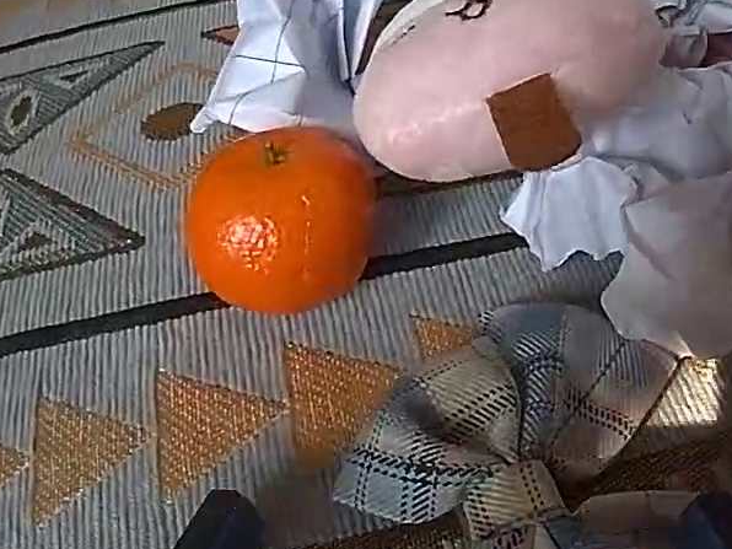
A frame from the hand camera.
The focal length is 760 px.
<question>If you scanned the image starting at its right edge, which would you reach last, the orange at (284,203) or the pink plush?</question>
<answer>the orange</answer>
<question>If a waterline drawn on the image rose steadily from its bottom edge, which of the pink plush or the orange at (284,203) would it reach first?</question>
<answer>the orange</answer>
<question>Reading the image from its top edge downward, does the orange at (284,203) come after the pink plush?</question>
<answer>yes</answer>
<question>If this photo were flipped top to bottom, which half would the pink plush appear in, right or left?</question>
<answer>right</answer>
